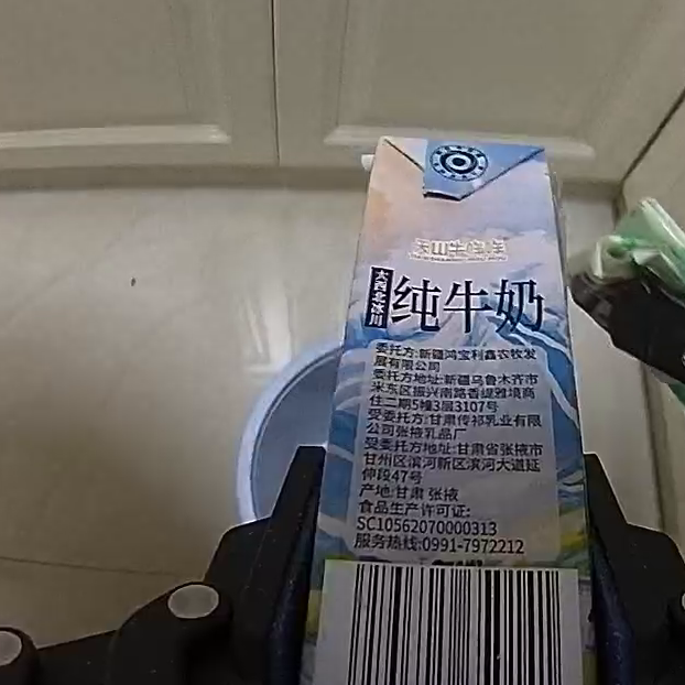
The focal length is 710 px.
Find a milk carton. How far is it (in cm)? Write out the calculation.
Position in the image: (457, 411)
Edges: (326, 450), (583, 450)
Apparent size = 583 - 326 = 257 px
Real size ≈ 3.9 cm
Depth = focal length * real size / apparent size = 710 * 3.9 / 257 = 10.8 cm
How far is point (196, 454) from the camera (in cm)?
76.5
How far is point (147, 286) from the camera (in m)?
0.826
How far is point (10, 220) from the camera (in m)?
0.819
